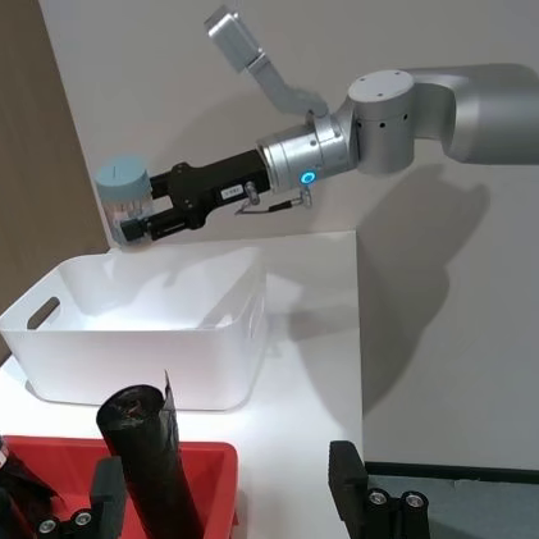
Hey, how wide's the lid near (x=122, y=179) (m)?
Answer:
I'd estimate 0.049 metres.
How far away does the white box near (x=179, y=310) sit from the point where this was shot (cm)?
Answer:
The white box near (x=179, y=310) sits about 73.7 centimetres away.
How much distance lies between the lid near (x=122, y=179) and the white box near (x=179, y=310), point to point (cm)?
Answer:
About 30.5 centimetres.
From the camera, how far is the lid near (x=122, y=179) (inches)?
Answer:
Its depth is about 18.2 inches.
